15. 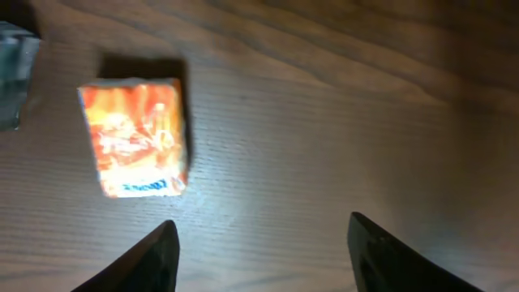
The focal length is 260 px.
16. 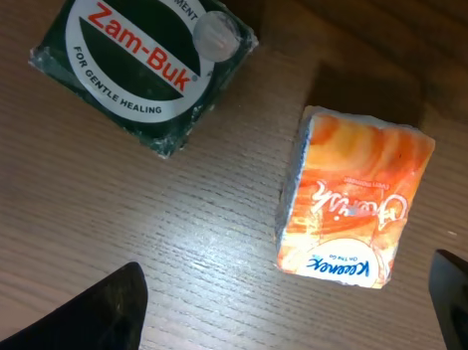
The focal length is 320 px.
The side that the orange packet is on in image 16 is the right.
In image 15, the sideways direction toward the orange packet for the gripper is left.
